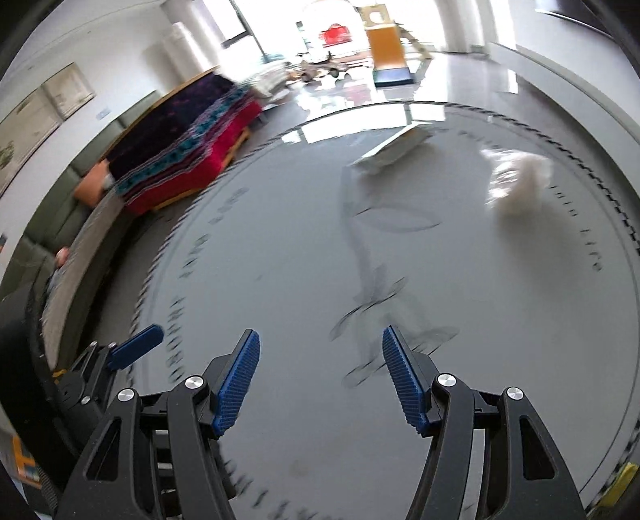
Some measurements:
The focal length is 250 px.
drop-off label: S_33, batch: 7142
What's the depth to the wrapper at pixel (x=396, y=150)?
approximately 0.285 m
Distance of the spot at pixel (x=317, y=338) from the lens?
approximately 0.206 m
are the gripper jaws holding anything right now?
No, they're empty
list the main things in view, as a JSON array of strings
["round table", "crumpled clear plastic", "flat whitish packet", "black gripper fingers with blue pads", "green sofa", "red and dark patterned blanket", "wall pictures", "orange and yellow chair-like item"]
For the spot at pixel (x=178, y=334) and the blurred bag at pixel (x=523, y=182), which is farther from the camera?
the spot at pixel (x=178, y=334)
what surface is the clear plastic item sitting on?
It's on a large round grey-white tabletop with a dark patterned edge and a faint leaf-like design.
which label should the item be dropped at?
S_33
